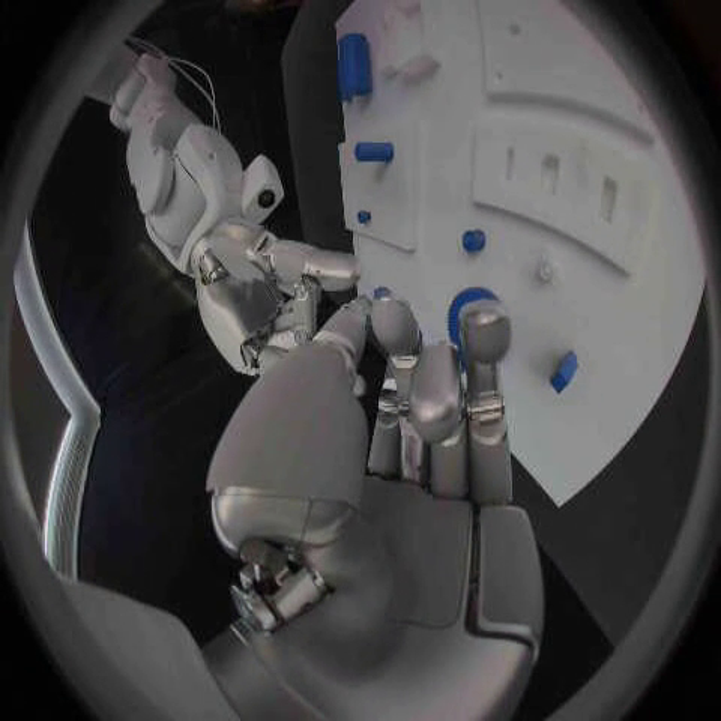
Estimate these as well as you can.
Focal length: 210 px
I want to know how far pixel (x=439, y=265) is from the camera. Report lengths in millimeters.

Roughly 183 millimeters.

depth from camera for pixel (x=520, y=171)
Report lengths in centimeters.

Roughly 8.3 centimeters.

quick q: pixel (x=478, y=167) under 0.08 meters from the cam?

No.

